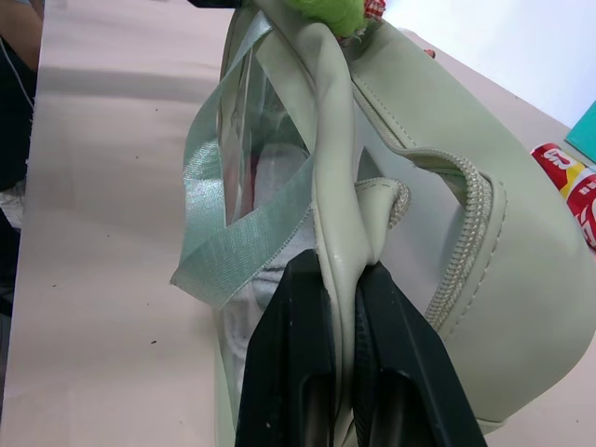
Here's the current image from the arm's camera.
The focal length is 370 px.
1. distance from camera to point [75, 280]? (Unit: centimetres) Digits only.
21.5
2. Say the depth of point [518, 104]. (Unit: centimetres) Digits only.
64.8
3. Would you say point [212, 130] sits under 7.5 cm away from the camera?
No
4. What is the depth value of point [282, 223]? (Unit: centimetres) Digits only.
10.7
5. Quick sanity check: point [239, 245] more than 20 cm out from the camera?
No
